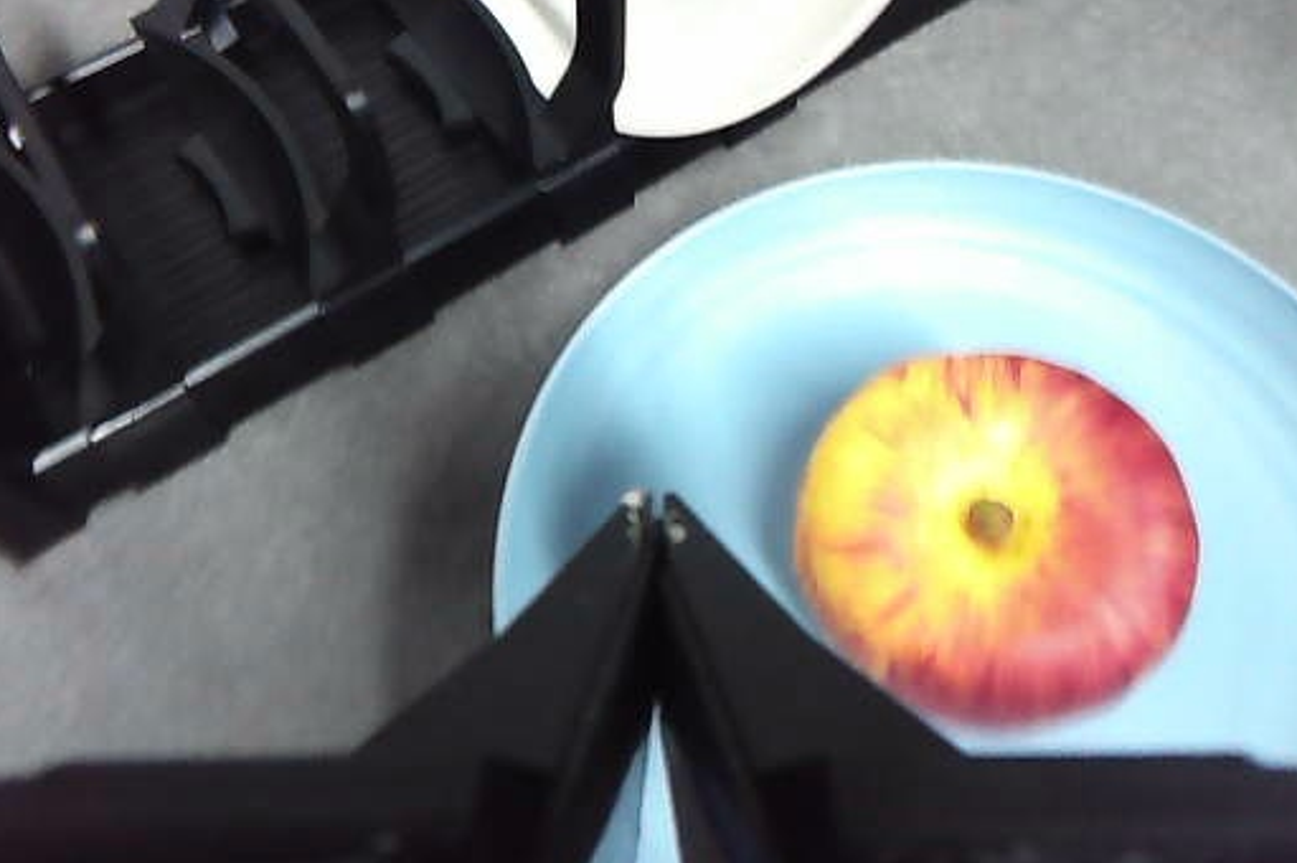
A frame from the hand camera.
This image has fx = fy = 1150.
grip width for the apple (millimeters): 76
the rack at (x=242, y=260) depth (millimeters): 289
the blue plate distance from lens (millimeters): 278
Euclidean distance the rack at (x=242, y=260) to the blue plate at (x=704, y=374) (millimeters): 119
